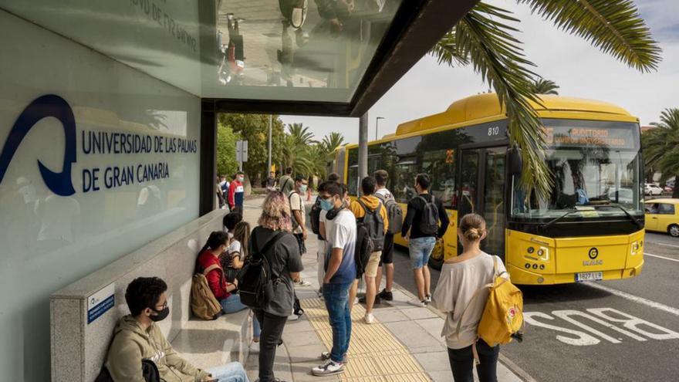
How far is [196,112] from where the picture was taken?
236 inches

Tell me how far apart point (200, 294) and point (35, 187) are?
2.44 m

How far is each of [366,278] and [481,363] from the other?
8.62 ft

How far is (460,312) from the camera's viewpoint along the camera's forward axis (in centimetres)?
324

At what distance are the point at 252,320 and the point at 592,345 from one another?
4.21 meters

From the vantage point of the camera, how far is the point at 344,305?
14.4 feet

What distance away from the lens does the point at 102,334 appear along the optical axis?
8.62ft

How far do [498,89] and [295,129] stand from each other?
168 ft

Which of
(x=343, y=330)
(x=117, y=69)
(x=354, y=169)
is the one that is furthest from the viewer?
(x=354, y=169)

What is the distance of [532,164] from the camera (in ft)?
19.2

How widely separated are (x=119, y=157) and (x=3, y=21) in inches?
58.2

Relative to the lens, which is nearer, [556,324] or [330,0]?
[330,0]

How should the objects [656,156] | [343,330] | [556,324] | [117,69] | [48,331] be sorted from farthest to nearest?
[656,156] > [556,324] > [343,330] > [117,69] > [48,331]

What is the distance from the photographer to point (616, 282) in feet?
29.3

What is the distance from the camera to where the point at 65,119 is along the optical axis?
2736 millimetres

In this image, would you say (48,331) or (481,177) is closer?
(48,331)

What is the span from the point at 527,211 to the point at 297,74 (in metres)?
4.34

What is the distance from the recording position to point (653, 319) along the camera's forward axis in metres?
6.67

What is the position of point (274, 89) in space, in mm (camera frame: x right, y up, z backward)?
(-833, 1292, -5742)

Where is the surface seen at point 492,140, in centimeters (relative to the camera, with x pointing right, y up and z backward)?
(274, 91, -803)

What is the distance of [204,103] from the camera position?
6.22 metres

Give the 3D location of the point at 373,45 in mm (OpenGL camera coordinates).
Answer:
(257, 1118, -3443)

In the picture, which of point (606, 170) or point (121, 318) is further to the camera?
point (606, 170)
